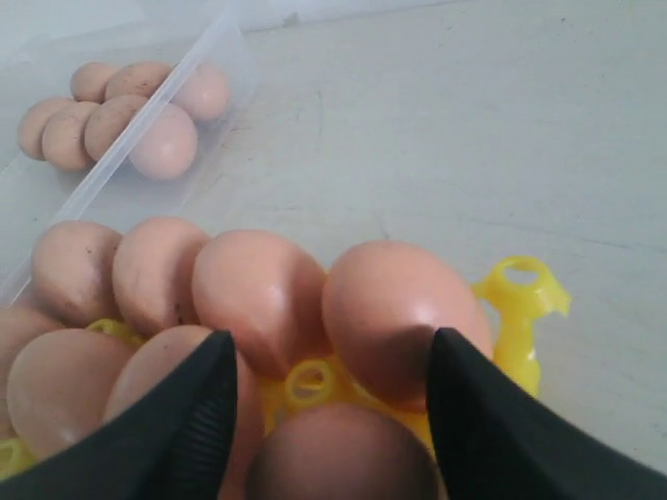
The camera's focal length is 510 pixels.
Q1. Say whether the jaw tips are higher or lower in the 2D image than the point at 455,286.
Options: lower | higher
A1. lower

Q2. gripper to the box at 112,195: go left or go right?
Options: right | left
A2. left

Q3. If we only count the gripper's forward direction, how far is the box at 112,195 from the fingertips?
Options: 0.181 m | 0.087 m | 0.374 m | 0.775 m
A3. 0.181 m

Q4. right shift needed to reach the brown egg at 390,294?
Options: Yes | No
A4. Yes

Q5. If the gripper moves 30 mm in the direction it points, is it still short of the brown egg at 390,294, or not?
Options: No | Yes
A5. No

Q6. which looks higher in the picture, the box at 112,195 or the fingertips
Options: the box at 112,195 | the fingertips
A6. the box at 112,195

